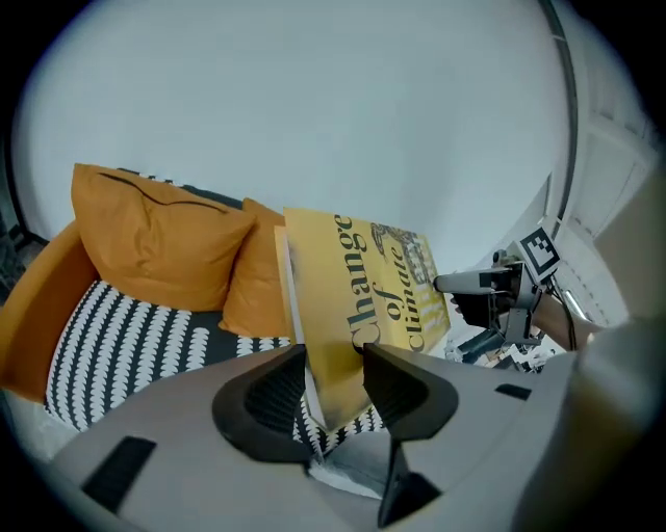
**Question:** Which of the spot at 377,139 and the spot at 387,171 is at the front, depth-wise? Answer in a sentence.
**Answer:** In the depth comparison of the spot at 377,139 and the spot at 387,171, the closer one is the spot at 377,139.

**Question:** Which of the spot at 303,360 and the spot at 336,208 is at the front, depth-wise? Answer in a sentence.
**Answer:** In the depth comparison of the spot at 303,360 and the spot at 336,208, the closer one is the spot at 303,360.

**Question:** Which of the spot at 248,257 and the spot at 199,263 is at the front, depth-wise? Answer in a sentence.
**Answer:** In the depth comparison of the spot at 248,257 and the spot at 199,263, the closer one is the spot at 199,263.

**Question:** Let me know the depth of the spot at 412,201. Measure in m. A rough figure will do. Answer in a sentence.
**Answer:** The z-distance from the camera to the spot at 412,201 is 0.56m.

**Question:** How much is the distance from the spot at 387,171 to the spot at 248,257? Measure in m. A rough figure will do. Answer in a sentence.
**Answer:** A straight line from the spot at 387,171 to the spot at 248,257 would be 0.50m long.

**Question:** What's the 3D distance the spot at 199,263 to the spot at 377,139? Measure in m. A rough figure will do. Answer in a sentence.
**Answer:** The spot at 199,263 and the spot at 377,139 are 0.57m apart.

